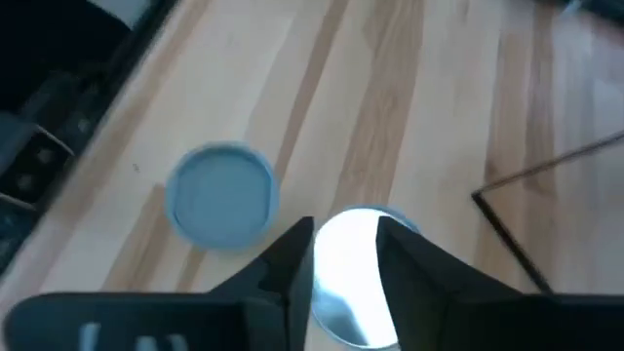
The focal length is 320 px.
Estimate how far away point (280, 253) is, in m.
0.074
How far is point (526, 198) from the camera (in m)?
0.304
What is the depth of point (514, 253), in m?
0.282
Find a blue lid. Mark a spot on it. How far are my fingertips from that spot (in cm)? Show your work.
Where the fingertips would meet: pixel (345, 232), depth ≈ 10.9 cm
Blue lid: pixel (221, 195), depth ≈ 18.9 cm
Ahead = object depth − fingertip depth = 18.9 − 10.9 = 8.0 cm
Right of the fingertips ≈ -6.6 cm
Down from the fingertips ≈ -0.8 cm
Total distance = √(ahead² + right² + down²) = √(8.0² + (-6.6)² + (-0.8)²) = 10.4 cm
